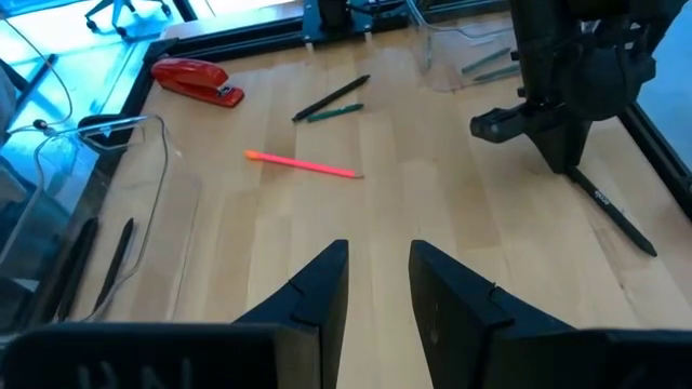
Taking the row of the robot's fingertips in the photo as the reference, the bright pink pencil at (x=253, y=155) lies above it.
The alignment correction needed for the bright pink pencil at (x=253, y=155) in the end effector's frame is 150 mm left and 59 mm down.
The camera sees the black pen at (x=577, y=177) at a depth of 399 mm.
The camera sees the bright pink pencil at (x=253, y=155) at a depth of 506 mm.
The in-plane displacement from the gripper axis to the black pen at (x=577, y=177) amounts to 252 mm right and 59 mm down.
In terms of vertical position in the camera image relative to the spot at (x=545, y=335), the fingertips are further up.
